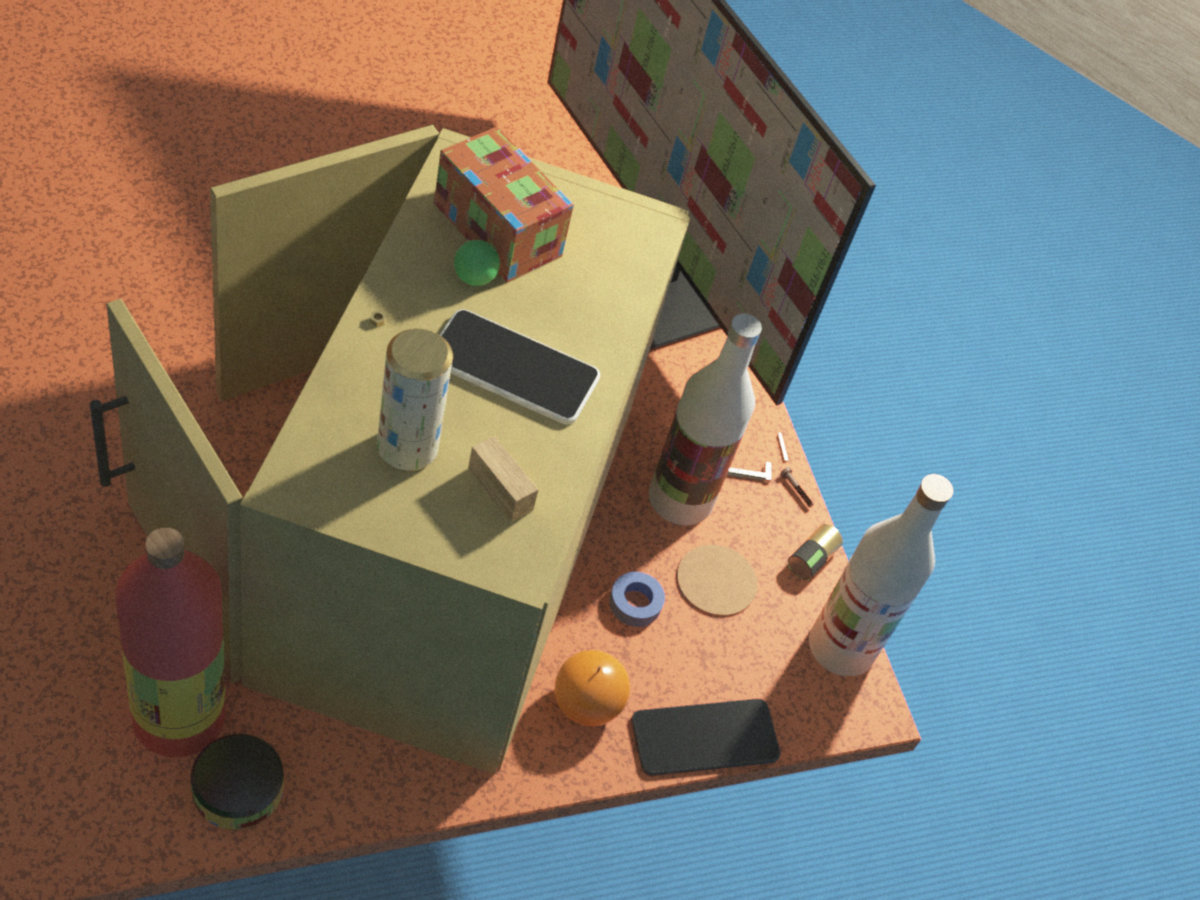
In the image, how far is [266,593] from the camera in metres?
1.425

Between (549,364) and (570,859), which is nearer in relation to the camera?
(549,364)

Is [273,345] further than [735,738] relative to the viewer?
Yes

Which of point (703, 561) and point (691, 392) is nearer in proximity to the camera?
point (691, 392)

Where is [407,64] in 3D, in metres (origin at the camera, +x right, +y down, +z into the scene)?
(-0.259, -0.519, 2.155)

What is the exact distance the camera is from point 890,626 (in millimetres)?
1630

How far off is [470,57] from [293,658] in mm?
1006

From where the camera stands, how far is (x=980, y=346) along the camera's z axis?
3.034 m

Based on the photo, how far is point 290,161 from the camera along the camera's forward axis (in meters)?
2.011

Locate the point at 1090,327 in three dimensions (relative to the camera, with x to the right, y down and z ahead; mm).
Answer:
(956, -239, 3116)

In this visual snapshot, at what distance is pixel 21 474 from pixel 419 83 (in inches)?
30.74

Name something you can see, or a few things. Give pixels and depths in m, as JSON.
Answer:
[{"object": "phone", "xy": [519, 367], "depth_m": 1.451}]

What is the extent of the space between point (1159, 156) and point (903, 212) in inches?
26.33

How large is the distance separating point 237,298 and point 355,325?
250mm

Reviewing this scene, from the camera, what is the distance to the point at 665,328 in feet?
6.371

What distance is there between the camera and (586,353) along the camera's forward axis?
1486 mm

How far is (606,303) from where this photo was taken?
1.527 metres

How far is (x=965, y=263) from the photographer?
10.370 ft
